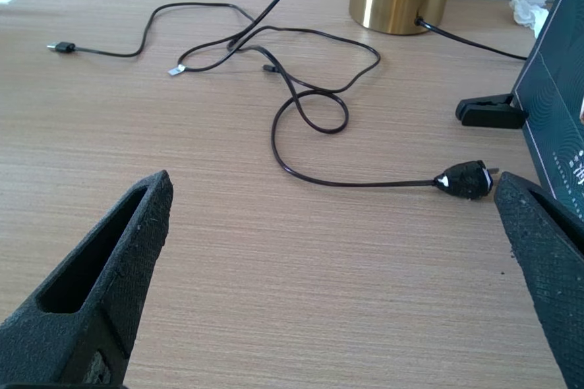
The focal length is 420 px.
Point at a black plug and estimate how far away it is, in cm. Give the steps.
Location: (464, 179)
Edge pixels: (438, 188), (491, 176)
Size in pixels = √((491 - 438)² + (188 - 176)²) = 54 px
Real size ≈ 4.3 cm
Depth = focal length × real size / size in pixels = 420 × 4.3 / 54 = 33.4 cm
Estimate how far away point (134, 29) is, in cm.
49.8
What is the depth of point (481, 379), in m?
0.254
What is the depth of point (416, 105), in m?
0.415
